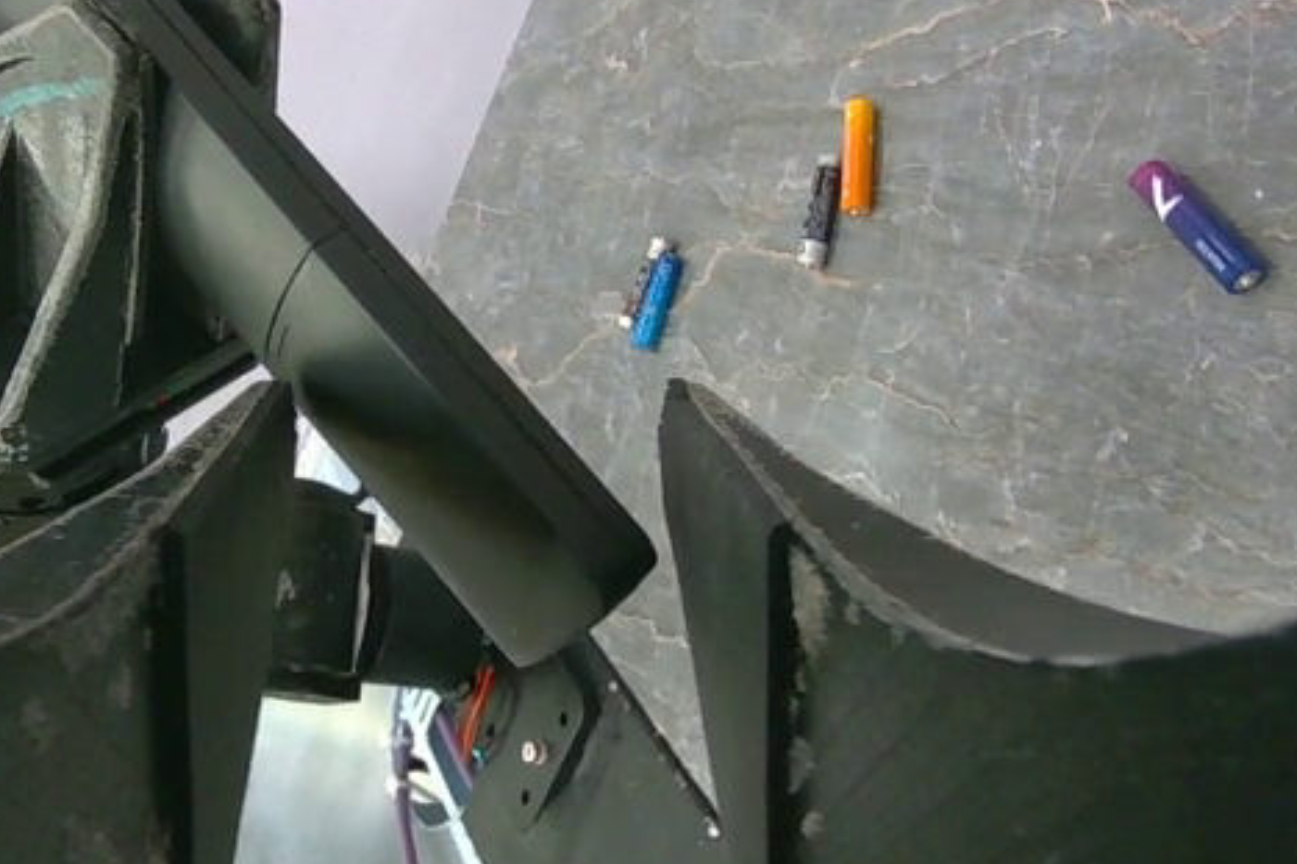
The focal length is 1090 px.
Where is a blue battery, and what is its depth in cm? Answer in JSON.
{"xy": [1201, 229], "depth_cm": 27.5}
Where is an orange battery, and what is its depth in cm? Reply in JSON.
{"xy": [862, 118], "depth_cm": 39.3}
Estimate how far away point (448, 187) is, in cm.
76.9
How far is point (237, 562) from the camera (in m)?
0.12
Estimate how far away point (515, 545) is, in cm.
13.0
